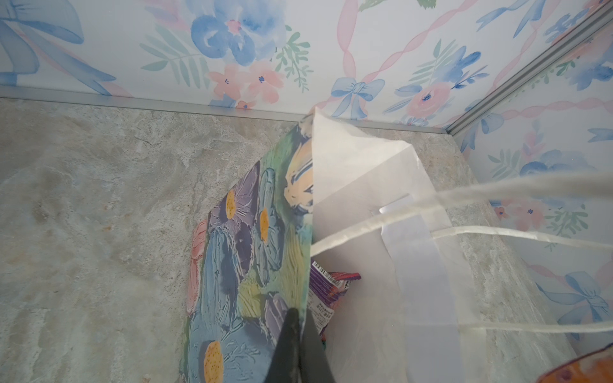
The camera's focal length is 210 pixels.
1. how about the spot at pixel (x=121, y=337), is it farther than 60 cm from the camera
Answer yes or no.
No
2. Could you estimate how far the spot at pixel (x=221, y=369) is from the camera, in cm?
About 14.2 cm
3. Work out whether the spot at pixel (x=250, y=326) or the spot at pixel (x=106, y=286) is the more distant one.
The spot at pixel (x=106, y=286)
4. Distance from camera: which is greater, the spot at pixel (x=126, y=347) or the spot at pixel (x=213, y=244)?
The spot at pixel (x=126, y=347)
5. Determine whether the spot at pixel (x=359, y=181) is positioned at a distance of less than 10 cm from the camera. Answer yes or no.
No
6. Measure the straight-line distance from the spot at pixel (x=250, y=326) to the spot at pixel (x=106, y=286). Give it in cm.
About 26.0 cm
